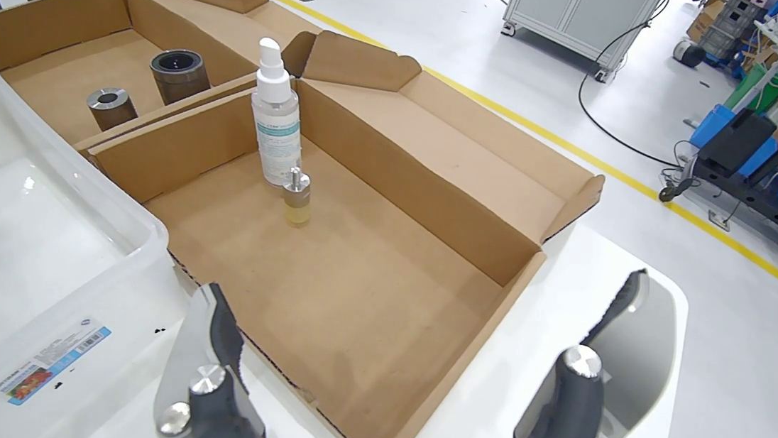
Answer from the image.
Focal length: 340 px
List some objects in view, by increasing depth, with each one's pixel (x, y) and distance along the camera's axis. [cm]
1. white spray bottle: [275, 104], 29.0 cm
2. small metal-capped glass vial: [297, 189], 30.9 cm
3. metal cylinder: [110, 107], 31.4 cm
4. metal cylinder: [179, 74], 33.0 cm

